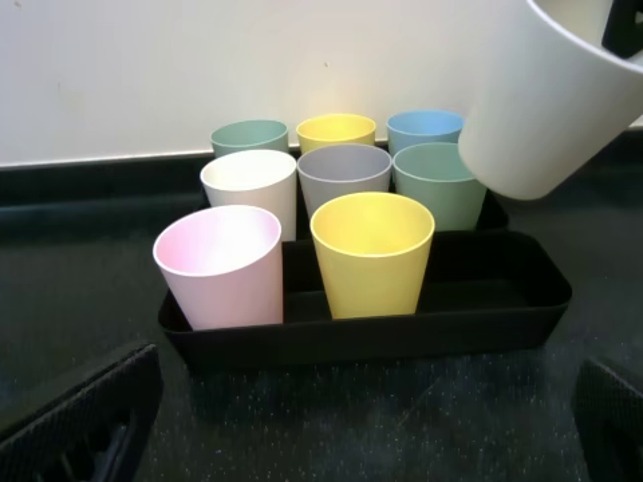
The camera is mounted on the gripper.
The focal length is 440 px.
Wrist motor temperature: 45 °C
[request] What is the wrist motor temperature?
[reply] The wrist motor temperature is 45 °C.
[request] How far from the pale green cup near column 436, row 188 is the point at column 614, row 236 (millimetres)?
[reply] It's about 201 millimetres.
[request] What's the camera's distance to the white cup near column 565, row 101 (millimetres)?
[reply] Its depth is about 178 millimetres.
[request] Estimate the camera's range to the pale green cup near column 436, row 188. (in millimetres)
[reply] Approximately 313 millimetres.
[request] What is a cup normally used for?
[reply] It is normally used for holding drinks.
[request] Could you check which is nearer to the camera, the point at column 642, row 439 or the black tray near column 515, row 315?
[reply] That's the point at column 642, row 439.
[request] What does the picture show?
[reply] Pastel-coloured cups sit in rows in black trays on a dark speckled surface, with a white cup held up at the upper right.
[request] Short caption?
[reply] Pastel cups in black trays
